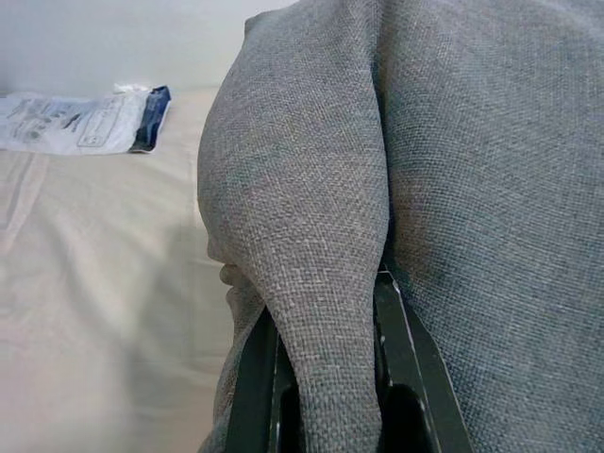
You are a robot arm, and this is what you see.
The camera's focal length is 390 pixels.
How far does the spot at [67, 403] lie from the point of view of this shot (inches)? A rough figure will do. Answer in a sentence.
The picture puts the spot at [67, 403] at a depth of 13 inches.

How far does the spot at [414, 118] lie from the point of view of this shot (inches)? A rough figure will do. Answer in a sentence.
The picture puts the spot at [414, 118] at a depth of 4 inches.

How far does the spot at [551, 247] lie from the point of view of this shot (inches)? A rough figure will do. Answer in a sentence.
The picture puts the spot at [551, 247] at a depth of 3 inches.

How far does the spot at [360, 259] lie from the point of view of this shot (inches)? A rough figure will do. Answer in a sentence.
The picture puts the spot at [360, 259] at a depth of 3 inches.

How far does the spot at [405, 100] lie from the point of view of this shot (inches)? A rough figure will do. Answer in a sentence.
The picture puts the spot at [405, 100] at a depth of 4 inches.

